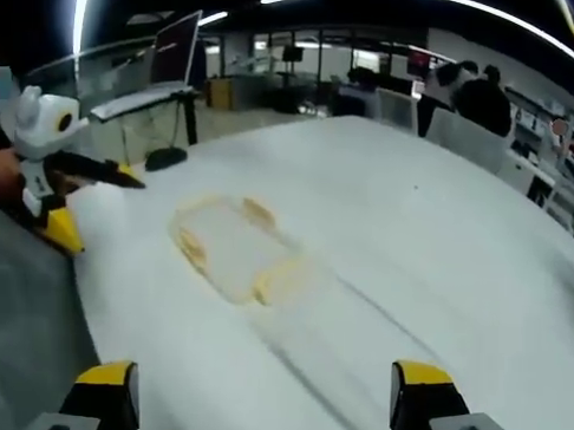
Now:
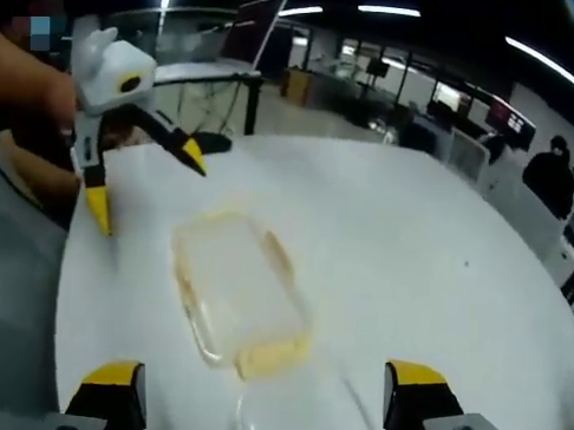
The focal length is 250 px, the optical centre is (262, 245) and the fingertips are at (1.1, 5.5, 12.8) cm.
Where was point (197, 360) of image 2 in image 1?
[222, 303]
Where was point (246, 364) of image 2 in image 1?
[266, 294]
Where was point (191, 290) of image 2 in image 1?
[202, 253]
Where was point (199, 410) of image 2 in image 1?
[238, 340]
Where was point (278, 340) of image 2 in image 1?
[283, 271]
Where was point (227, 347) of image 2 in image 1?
[244, 288]
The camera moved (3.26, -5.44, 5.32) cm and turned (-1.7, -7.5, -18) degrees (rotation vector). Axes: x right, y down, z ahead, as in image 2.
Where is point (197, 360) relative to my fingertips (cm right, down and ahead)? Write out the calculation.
Match in image 1: (222, 303)
Lens distortion: too large to triangulate
Depth by eye: about 18.5 cm
Right of the camera: about -5.3 cm
Down from the camera: about 9.5 cm
Offset = (right, down, depth) - fingertips = (-5.3, 9.5, 18.5) - (1.1, 5.5, 12.8) = (-6.4, 4.0, 5.7) cm
Between the fingers? no
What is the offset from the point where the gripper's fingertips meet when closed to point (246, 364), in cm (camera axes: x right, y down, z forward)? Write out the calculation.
Match in image 1: (266, 294)
Lens distortion: too large to triangulate
Depth by eye: about 19.0 cm
Right of the camera: about -1.3 cm
Down from the camera: about 9.9 cm
Offset = (right, down, depth) - fingertips = (-1.3, 9.9, 19.0) - (1.1, 5.5, 12.8) = (-2.4, 4.4, 6.2) cm
Between the fingers? no
